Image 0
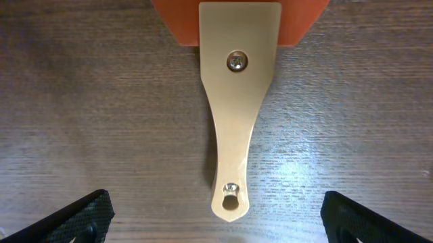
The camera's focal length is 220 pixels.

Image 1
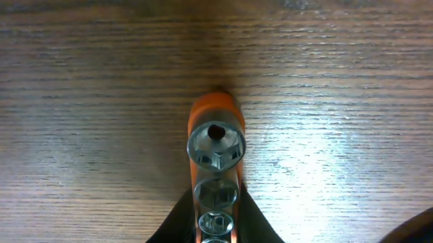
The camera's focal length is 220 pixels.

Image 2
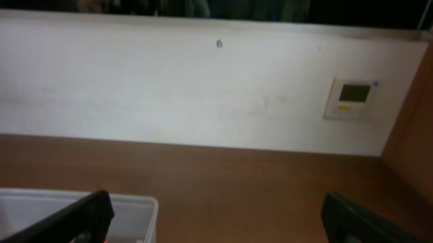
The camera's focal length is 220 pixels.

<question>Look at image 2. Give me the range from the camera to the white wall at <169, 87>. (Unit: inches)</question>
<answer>26.5</answer>
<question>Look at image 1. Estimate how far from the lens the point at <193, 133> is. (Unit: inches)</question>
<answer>2.6</answer>
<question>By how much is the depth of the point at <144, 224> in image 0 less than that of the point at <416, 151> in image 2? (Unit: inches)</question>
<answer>17.6</answer>
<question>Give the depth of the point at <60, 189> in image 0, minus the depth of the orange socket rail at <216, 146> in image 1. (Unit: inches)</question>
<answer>3.6</answer>
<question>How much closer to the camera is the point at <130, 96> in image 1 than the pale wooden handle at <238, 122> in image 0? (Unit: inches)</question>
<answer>1.5</answer>
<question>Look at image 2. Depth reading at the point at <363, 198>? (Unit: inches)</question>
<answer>22.1</answer>
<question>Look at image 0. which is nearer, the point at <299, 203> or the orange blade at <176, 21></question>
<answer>orange blade at <176, 21></answer>
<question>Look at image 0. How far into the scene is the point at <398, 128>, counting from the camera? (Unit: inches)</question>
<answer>5.2</answer>
